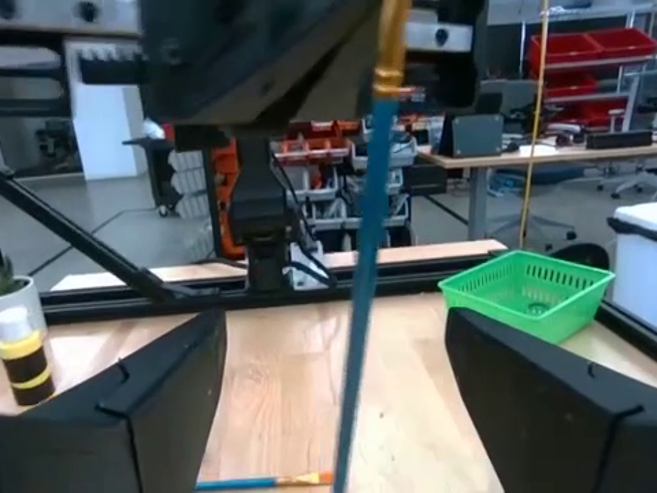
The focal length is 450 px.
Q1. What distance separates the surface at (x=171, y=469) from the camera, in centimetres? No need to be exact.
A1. 7

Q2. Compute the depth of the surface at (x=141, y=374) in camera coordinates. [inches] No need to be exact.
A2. 3

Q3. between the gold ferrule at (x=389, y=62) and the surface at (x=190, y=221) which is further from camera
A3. surface at (x=190, y=221)

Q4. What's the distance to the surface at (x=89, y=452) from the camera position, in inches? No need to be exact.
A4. 2

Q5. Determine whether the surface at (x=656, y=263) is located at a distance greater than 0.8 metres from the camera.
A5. Yes.

